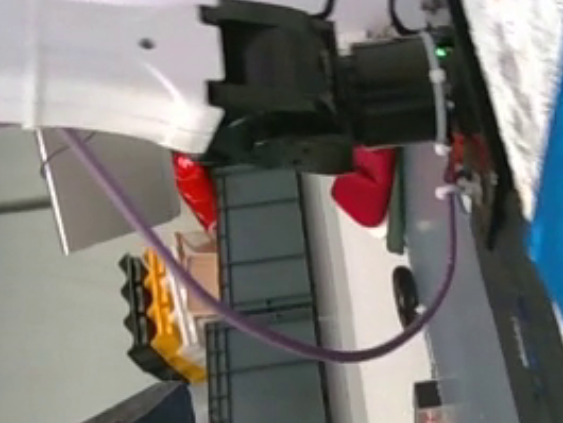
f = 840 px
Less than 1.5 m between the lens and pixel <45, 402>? no
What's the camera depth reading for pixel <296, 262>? ~2.69 m
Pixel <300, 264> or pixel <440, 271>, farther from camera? pixel <300, 264>
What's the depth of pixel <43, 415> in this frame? ~2.73 m
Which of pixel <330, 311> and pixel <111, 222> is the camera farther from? pixel <330, 311>
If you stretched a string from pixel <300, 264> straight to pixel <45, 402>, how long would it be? ~0.91 m
